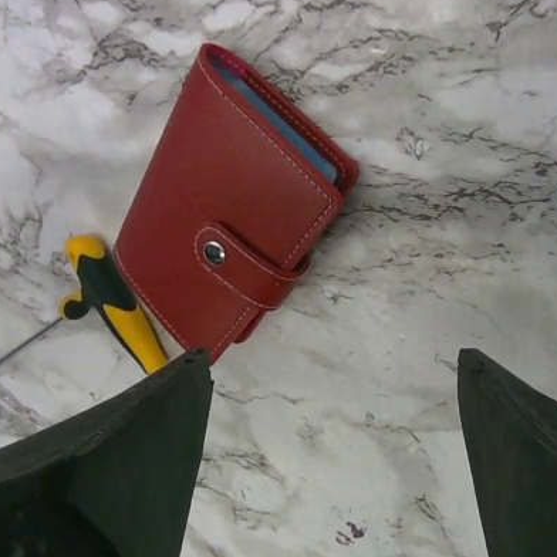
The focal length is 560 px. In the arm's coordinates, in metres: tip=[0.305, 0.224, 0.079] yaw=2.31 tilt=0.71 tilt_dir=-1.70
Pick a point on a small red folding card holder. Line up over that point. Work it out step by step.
Small red folding card holder: at (243, 185)
Spot straight below the gripper: (427, 288)
Error right in the image ≈ -0.060 m
Error up in the image ≈ 0.038 m
Image right, in the arm's axes = (cos(yaw), sin(yaw)) = (cos(2.31), sin(2.31)) = (-0.674, 0.739)
Image up, in the arm's axes = (-sin(yaw), cos(yaw)) = (-0.739, -0.674)
Move = error right × image right + error up × image up = -0.060 × (-0.674, 0.739) + 0.038 × (-0.739, -0.674) = (0.012, -0.070) m
New position = tip + move = (0.305, 0.224) + (0.012, -0.070) = (0.317, 0.154) m
Distance to move = √(0.012² + (-0.070)²) = 0.071 m
Already lined up (within 0.02 m)? 0.071 ≥ 0.02, so no
